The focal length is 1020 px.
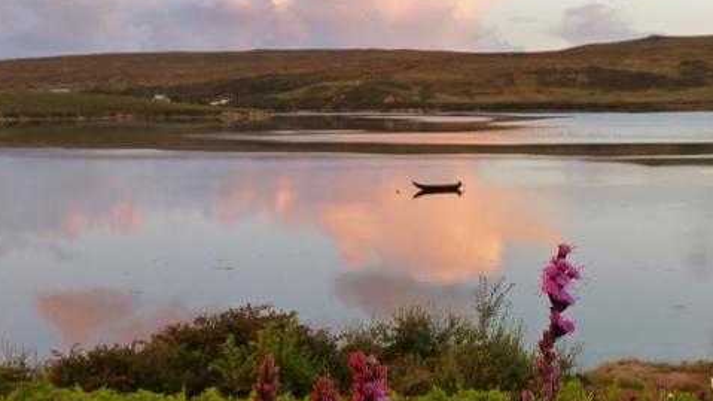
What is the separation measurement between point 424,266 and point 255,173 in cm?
2421

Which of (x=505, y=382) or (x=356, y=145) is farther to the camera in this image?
(x=356, y=145)

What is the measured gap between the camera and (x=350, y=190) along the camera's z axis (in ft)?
140

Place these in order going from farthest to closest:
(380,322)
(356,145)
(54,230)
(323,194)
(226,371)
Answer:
(356,145) > (323,194) > (54,230) > (380,322) > (226,371)

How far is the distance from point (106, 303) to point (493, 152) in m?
43.4

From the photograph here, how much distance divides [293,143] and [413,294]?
165 feet

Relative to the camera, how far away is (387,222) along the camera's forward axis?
111 feet

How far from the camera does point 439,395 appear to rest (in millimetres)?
9636

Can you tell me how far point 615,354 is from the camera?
689 inches

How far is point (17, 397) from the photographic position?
34.9ft

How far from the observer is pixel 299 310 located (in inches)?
842

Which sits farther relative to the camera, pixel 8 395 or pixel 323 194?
pixel 323 194

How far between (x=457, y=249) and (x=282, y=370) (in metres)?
16.4

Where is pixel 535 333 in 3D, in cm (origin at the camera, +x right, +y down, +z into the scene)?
(337, 249, 1893)

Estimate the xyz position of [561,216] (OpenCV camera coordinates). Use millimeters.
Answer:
(6964, 555, 34012)

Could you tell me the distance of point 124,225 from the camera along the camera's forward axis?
3368 cm

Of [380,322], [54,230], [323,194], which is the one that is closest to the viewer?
[380,322]

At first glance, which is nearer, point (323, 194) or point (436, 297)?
point (436, 297)

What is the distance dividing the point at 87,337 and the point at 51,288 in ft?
17.8

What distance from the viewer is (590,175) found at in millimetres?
48026

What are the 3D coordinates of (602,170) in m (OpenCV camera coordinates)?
(12.32, -1.49, 50.21)

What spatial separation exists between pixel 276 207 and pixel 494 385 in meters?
25.1

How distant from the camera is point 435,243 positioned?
2973 cm
